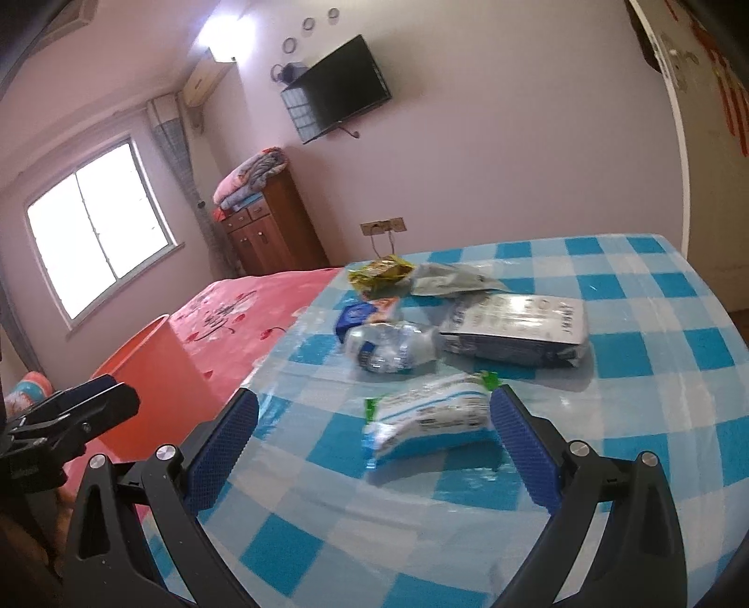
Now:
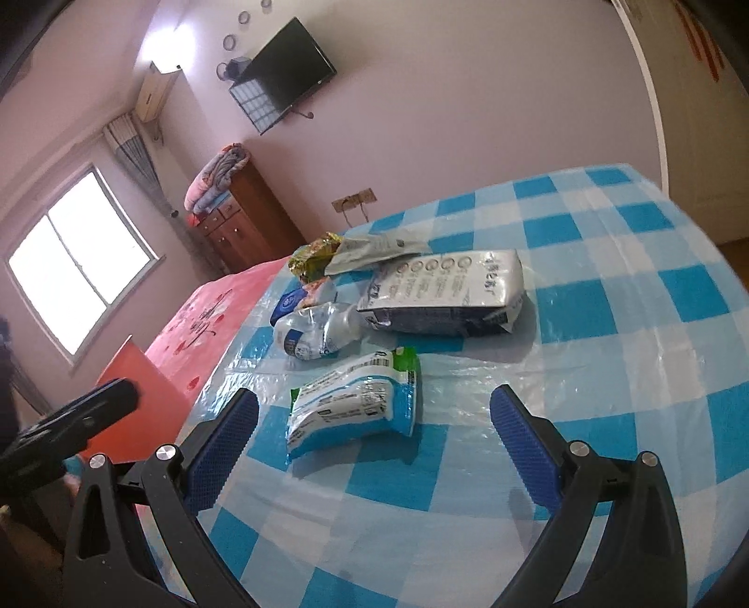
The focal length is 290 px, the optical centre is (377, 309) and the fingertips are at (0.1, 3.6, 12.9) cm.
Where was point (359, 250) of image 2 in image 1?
[444, 277]
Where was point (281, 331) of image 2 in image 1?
[356, 341]
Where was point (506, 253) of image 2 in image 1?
[576, 302]
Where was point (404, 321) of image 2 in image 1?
[487, 348]
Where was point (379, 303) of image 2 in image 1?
[465, 329]
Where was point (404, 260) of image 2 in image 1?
[485, 294]
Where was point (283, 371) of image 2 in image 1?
[348, 380]
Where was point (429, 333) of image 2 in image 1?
[508, 361]
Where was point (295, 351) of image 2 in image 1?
[368, 363]
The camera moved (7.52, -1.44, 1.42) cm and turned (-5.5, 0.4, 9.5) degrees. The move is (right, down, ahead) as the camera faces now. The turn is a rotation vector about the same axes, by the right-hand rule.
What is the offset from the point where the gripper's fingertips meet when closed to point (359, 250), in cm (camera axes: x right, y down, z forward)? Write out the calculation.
Match in image 1: (444, 277)
Lens distortion: small
Corrected for the turn = (444, 277) rotated by (5.5, -0.4, -9.5) degrees = (434, 238)
Disparity in x = 434 - 359 = 75 px
Pixels from centre = 434 - 377 = 57 px
Depth = (focal length * move right - pixels from centre * move ahead) / disparity = (290 * 7.52 - 57 * 1.42) / 75 = (2180.8 - 80.94) / 75 = 2099.86 / 75 = 28.0 cm
Right of the camera = (x - centre x) * depth / focal length = (359 - 377) * 28.0 / 290 = -1.7 cm
Down from the camera = (y - centre y) * depth / focal length = (250 - 309) * 28.0 / 290 = -5.7 cm
From the fingertips = (right, down, depth) - fingertips = (-1.7, -5.7, 28.0) - (0.1, 3.6, 12.9) = (-1.8, -9.3, 15.1) cm
If I closed now, would that point be between the fingertips? no
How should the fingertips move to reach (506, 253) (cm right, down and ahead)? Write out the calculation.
Match in image 1: (576, 302)
Lens distortion: too large to triangulate
Depth by eye: about 19.4 cm
Right of the camera: about 9.5 cm
Down from the camera: about -4.1 cm
From the fingertips = (right, down, depth) - fingertips = (9.5, -4.1, 19.4) - (0.1, 3.6, 12.9) = (9.4, -7.7, 6.5) cm
If I closed now, would that point be between the fingertips? no
